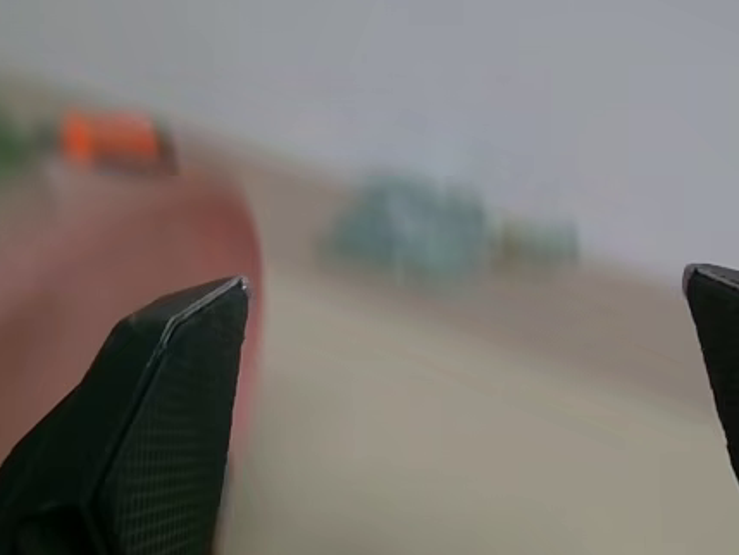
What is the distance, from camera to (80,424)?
0.064 m

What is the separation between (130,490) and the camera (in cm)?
6.3

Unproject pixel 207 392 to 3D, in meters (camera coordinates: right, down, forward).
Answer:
(-0.020, 0.014, 0.085)

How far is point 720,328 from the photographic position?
0.295 feet

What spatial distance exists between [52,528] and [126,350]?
0.75 inches

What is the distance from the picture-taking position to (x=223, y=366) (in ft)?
0.302

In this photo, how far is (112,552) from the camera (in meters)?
0.062

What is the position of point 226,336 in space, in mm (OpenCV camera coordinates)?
(-19, 8, 94)

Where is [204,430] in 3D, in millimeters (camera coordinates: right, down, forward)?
(-20, 18, 83)

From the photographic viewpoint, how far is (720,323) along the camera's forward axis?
3.54 inches

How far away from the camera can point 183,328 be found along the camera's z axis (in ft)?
0.252

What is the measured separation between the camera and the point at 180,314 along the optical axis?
3.07 inches

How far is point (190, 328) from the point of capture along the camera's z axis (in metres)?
0.078
